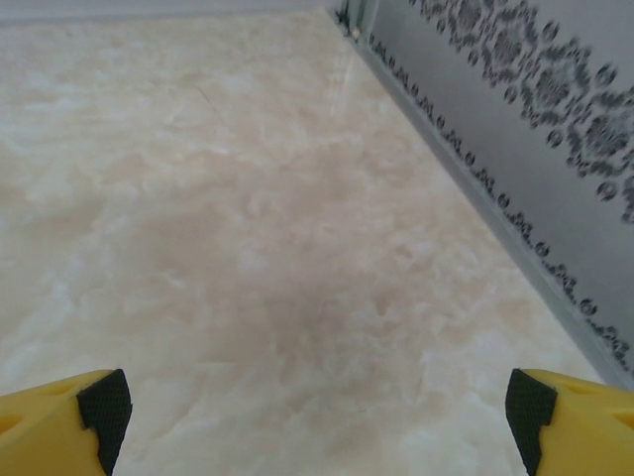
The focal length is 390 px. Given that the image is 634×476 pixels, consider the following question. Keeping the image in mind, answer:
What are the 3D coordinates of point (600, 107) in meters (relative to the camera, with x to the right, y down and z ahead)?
(0.201, -0.095, 0.273)

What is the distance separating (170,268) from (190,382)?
0.074m

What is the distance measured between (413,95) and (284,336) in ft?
1.176

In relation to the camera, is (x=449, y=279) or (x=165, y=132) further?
(x=165, y=132)

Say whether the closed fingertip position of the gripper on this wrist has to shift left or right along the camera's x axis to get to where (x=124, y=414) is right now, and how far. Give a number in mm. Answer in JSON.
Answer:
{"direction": "left", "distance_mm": 47}

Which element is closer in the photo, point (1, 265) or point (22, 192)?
point (1, 265)

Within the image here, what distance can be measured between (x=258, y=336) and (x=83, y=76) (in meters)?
0.290

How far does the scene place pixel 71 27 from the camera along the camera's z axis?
38.3 cm

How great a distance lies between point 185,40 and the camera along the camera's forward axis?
0.399m

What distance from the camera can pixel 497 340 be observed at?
25.1 centimetres

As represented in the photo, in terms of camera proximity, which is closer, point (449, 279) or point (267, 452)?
point (267, 452)

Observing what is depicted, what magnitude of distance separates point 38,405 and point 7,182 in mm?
264

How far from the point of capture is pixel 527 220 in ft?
1.139

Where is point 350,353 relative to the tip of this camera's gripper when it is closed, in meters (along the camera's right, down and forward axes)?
(0.019, 0.031, 0.139)

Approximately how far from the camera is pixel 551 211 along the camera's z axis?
325 mm

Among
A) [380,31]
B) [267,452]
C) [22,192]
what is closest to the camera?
[267,452]

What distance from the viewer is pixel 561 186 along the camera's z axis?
0.312 m

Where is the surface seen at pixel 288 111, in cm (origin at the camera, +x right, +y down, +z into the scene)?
(-2.6, -11.9, 35.5)

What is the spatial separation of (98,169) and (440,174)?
0.272 metres

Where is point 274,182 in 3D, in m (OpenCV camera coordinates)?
(-0.033, -0.046, 0.302)

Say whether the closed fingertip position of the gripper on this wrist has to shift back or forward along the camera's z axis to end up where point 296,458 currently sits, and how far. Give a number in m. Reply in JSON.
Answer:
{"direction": "forward", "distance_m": 0.103}

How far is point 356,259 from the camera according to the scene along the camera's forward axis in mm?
272

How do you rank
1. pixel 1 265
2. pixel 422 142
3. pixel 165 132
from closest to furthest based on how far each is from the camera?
pixel 1 265
pixel 165 132
pixel 422 142

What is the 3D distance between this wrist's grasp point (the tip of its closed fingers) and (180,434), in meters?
0.138

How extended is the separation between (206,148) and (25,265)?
14.9 centimetres

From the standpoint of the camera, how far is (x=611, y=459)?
62 millimetres

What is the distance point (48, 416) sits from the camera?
0.068 meters
